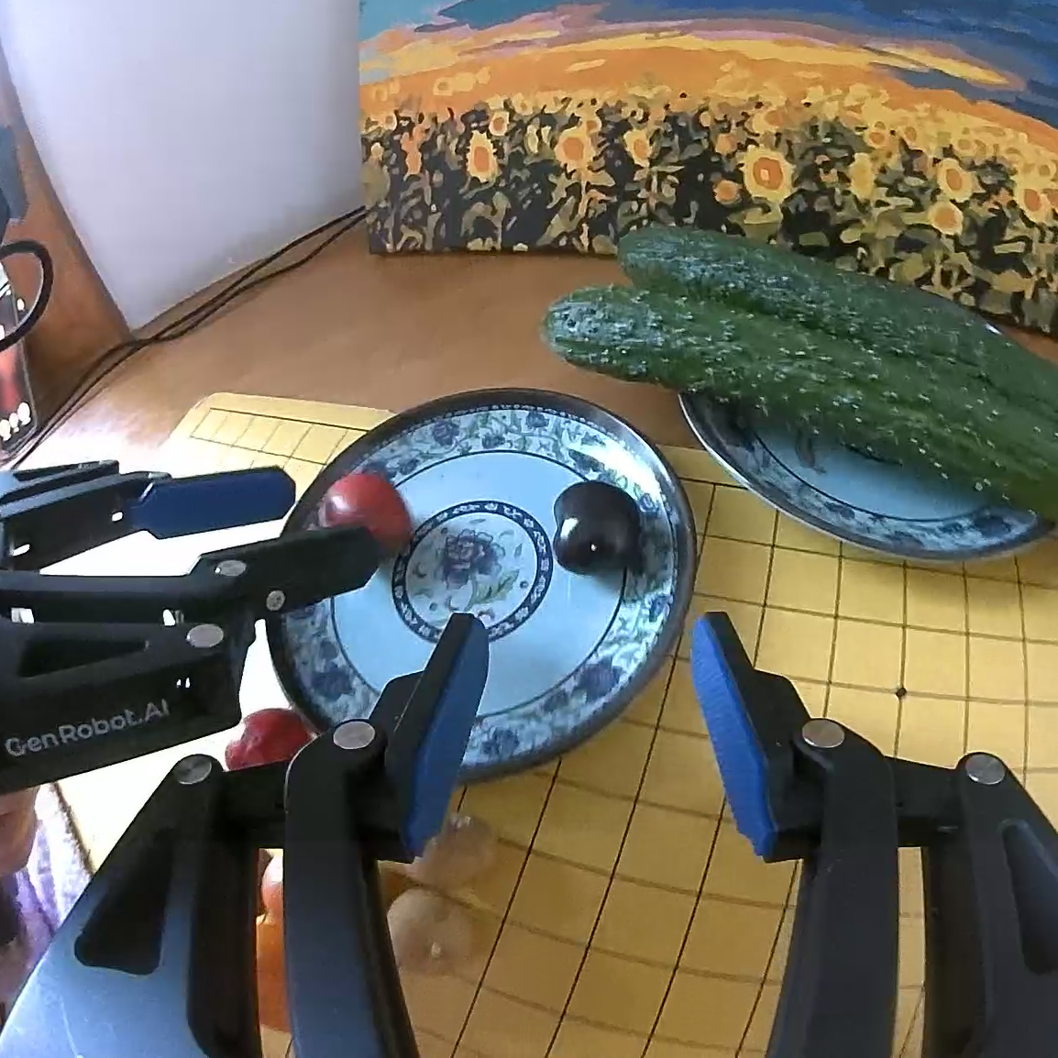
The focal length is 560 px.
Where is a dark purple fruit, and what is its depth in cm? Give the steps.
Pixel: (597, 536)
Edge pixels: (596, 576), (599, 481)
Apparent size = sqrt((599 - 596)**2 + (576 - 481)**2) = 95 px
Real size ~ 2.9 cm
Depth = focal length * real size / apparent size = 560 * 2.9 / 95 = 17.1 cm
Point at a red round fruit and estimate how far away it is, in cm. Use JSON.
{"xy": [368, 504], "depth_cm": 17.6}
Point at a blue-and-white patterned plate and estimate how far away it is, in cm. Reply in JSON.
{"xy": [638, 655], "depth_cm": 15.1}
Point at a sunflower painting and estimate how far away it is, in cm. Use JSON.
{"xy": [739, 69], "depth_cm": 23.2}
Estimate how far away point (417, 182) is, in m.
0.33
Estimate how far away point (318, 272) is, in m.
0.38
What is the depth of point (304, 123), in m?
0.36
